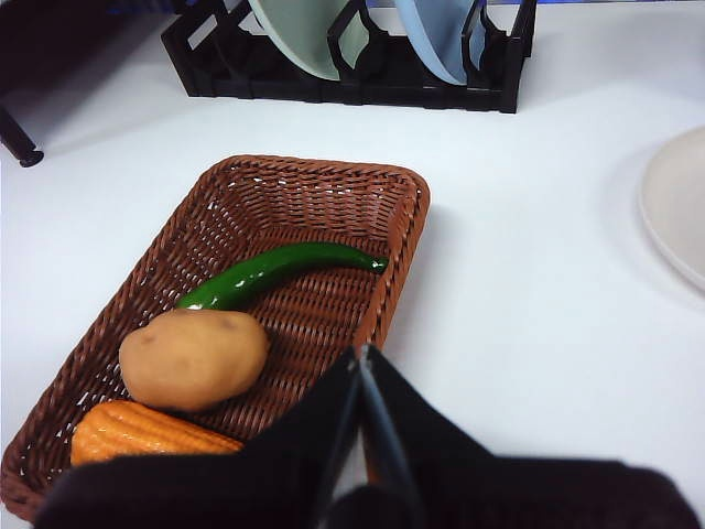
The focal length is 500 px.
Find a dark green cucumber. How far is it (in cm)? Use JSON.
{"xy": [275, 273], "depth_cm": 37.6}
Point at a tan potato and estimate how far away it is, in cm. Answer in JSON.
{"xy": [193, 358], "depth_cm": 29.9}
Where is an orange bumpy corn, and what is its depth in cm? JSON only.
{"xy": [143, 431], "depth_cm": 29.1}
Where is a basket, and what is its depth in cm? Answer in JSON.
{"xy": [376, 193], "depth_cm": 39.6}
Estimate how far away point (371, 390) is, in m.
0.104
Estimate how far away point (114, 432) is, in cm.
29.1
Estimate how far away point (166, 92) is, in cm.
66.8
